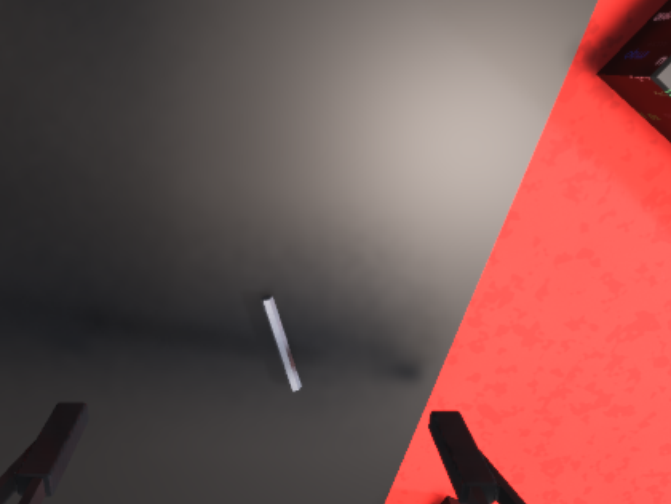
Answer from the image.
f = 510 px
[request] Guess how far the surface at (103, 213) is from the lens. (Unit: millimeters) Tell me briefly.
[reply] Maybe 157 millimeters.
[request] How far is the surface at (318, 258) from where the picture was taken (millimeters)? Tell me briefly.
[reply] Roughly 167 millimeters from the viewpoint.
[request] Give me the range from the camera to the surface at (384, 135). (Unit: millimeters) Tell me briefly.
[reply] Approximately 154 millimeters.
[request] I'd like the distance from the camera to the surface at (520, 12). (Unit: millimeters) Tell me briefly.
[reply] Its depth is about 144 millimeters.
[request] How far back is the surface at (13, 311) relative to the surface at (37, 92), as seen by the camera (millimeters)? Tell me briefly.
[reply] Something like 26 millimeters.
